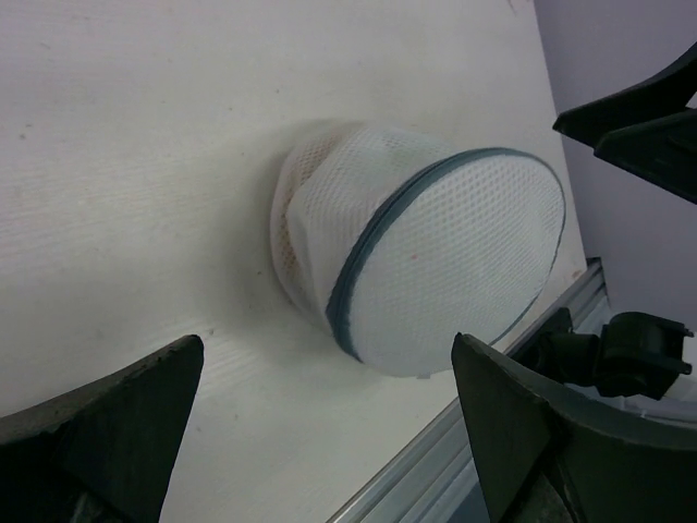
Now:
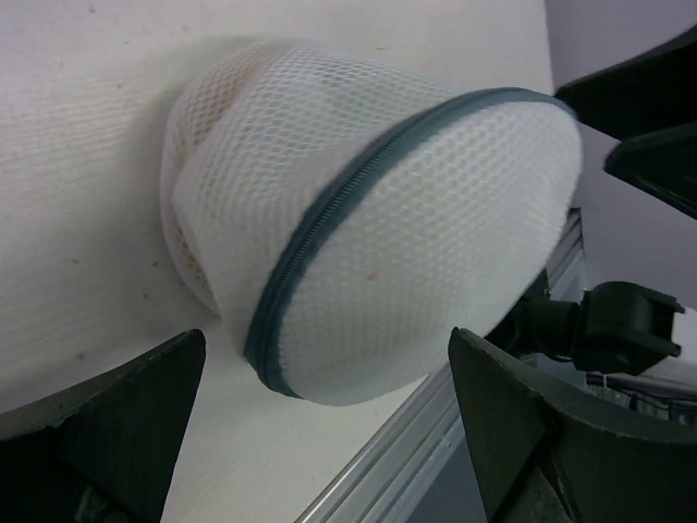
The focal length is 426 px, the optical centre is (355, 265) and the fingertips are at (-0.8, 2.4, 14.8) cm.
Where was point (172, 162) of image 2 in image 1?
[283, 196]
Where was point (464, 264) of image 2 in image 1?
[474, 256]
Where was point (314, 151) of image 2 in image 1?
[378, 180]
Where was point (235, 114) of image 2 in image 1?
[332, 161]
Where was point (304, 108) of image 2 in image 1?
[374, 159]
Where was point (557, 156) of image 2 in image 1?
[538, 191]
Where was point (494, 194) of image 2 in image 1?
[492, 210]
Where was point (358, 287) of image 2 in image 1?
[405, 263]
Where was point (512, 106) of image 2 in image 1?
[502, 157]
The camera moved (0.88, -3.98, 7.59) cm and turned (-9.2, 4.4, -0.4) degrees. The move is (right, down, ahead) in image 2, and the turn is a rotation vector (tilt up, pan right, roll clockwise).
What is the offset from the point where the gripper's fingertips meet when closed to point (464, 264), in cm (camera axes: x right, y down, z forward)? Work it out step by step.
Same point in image 1: (474, 256)
Lens distortion: small
With the camera's turn undone = (474, 256) rotated by (9.2, -4.4, 0.4) degrees = (441, 188)
Shift in y = 188 - 264 = -76 px
Pixels from centre = 188 - 265 = -77 px
Depth = (focal length × move down - pixels from centre × move ahead) / shift = (426 × (-3.98) - (-77) × 7.59) / (-76) = (-1695.48 - (-584.43)) / (-76) = -1111.05 / (-76) = 14.6 cm
Right of the camera = (x - centre x) × depth / focal length = (464 - 355) × 14.6 / 426 = 3.7 cm
Down from the camera = (y - centre y) × depth / focal length = (264 - 265) × 14.6 / 426 = 0.0 cm
From the fingertips = (right, down, depth) - fingertips = (3.7, 0.0, 14.6) - (-0.8, 2.4, 14.8) = (4.5, -2.4, -0.2) cm
Between the fingers? no
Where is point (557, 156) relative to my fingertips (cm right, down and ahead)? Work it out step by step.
Same point in image 1: (538, 191)
Lens distortion: small
With the camera's turn undone = (538, 191) rotated by (9.2, -4.4, 0.4) degrees = (508, 122)
Shift in x = 508 - 557 = -49 px
Pixels from centre = 508 - 355 = 153 px
Depth = (focal length × move right - pixels from centre × move ahead) / shift = (426 × 0.88 - 153 × 7.59) / (-49) = (374.88 - 1161.27) / (-49) = -786.39 / (-49) = 16.0 cm
Right of the camera = (x - centre x) × depth / focal length = (557 - 355) × 16.0 / 426 = 7.6 cm
Down from the camera = (y - centre y) × depth / focal length = (156 - 265) × 16.0 / 426 = -4.1 cm
From the fingertips = (right, down, depth) - fingertips = (7.6, -4.1, 16.0) - (-0.8, 2.4, 14.8) = (8.4, -6.5, 1.2) cm
Between the fingers? no
